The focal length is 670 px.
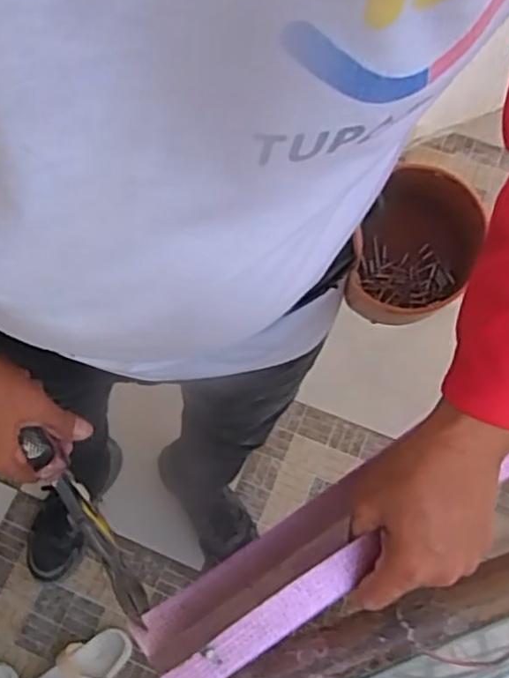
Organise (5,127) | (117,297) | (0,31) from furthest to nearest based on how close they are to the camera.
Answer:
(117,297) > (5,127) > (0,31)

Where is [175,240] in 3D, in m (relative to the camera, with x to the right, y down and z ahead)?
(-0.035, -0.040, 0.286)

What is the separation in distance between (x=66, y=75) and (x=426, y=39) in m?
0.107

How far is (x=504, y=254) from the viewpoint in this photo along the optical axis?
0.396 meters

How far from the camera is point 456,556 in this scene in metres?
0.414

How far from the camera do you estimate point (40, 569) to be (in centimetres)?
119.7

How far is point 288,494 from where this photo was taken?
1.371 m

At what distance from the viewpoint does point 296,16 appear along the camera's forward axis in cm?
19.7

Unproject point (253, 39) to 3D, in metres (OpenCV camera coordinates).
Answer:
(-0.002, -0.083, 0.203)

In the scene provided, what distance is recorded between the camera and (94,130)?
0.764 ft

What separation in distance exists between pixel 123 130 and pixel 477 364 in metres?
0.252

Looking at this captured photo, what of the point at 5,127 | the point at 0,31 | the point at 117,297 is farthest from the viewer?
the point at 117,297

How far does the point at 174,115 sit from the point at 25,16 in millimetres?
54

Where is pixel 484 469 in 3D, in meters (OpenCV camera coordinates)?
(0.136, 0.082, 0.424)

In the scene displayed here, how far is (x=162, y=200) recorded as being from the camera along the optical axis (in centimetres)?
26.4

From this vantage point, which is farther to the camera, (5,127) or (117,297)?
(117,297)

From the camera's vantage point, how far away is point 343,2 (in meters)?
0.194

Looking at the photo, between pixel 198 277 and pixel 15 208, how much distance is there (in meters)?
0.089

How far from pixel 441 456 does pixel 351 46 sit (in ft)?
0.863

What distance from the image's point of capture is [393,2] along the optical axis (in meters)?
0.197

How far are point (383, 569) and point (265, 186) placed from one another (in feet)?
0.856
